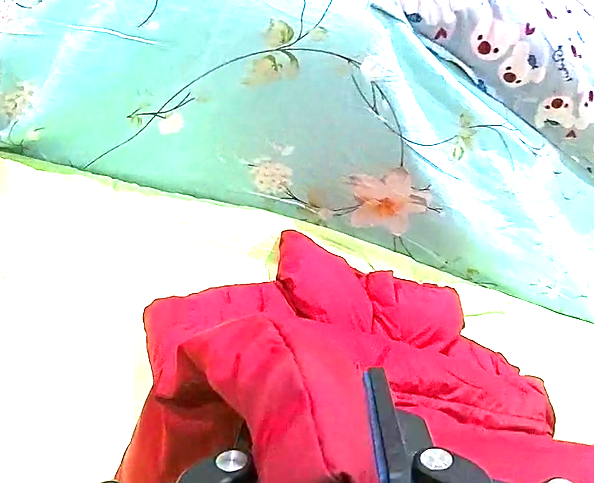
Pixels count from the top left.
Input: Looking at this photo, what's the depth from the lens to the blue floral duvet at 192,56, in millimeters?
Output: 414
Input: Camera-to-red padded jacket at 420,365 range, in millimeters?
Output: 350
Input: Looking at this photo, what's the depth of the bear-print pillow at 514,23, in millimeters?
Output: 438
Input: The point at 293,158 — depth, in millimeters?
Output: 494
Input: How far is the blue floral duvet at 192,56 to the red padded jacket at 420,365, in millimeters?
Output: 393
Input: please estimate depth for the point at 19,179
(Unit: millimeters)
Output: 429
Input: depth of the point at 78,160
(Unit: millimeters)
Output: 470
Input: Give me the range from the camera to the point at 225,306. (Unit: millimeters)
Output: 389
